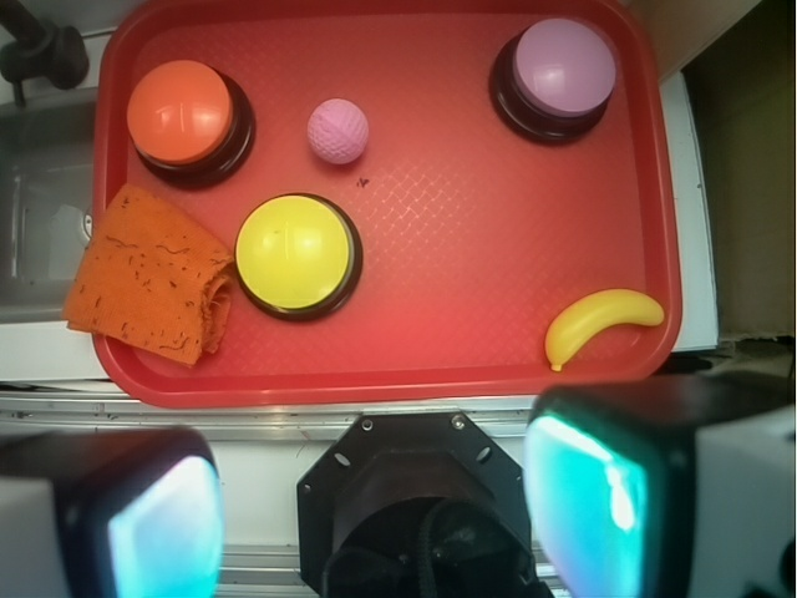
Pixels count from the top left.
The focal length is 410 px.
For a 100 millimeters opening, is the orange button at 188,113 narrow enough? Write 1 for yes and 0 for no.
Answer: 1
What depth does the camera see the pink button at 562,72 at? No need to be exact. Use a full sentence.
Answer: From the lens, the pink button at 562,72 is about 260 millimeters away.
